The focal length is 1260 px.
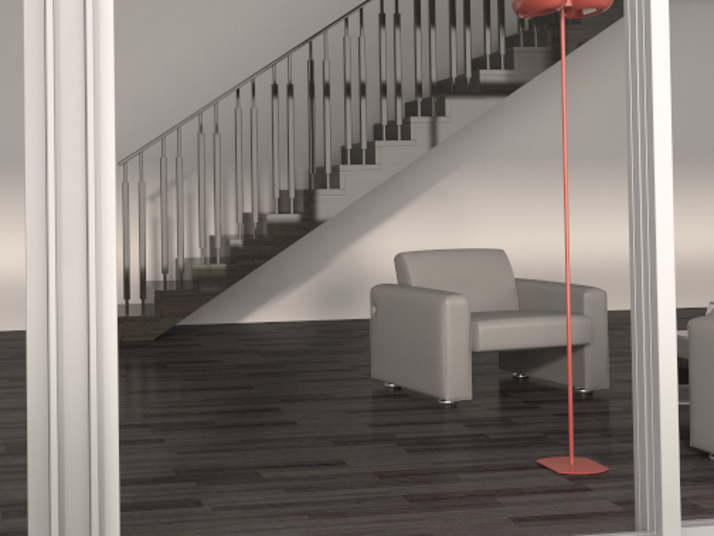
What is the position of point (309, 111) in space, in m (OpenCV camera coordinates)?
(-0.35, -1.15, 9.16)

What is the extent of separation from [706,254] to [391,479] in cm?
719

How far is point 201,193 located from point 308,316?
1.73m

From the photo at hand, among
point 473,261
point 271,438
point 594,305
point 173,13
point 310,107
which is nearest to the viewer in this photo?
point 271,438

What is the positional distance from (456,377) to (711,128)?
19.2 ft

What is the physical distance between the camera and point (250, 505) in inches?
168

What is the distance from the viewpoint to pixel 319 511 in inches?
165

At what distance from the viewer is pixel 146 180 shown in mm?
9844

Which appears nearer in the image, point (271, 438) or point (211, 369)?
point (271, 438)

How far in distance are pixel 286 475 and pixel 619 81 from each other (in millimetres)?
7060

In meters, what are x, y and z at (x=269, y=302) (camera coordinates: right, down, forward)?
(-0.71, 0.28, 10.16)

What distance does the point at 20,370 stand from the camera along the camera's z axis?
7436 millimetres

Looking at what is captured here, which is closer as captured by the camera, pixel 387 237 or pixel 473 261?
pixel 473 261

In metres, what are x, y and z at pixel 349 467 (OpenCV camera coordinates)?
(-0.03, 0.75, 4.84)

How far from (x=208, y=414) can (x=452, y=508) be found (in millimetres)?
2000

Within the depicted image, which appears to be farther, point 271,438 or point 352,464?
point 271,438

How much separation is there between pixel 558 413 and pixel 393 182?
4637 mm

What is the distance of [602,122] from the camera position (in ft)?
35.6

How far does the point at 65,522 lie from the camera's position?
3174mm

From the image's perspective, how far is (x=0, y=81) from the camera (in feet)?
31.2

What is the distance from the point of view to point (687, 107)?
11.0 m

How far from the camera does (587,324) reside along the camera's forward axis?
6.39 m

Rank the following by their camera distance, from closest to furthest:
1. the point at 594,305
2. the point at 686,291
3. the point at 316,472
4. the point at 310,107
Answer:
the point at 316,472, the point at 594,305, the point at 310,107, the point at 686,291
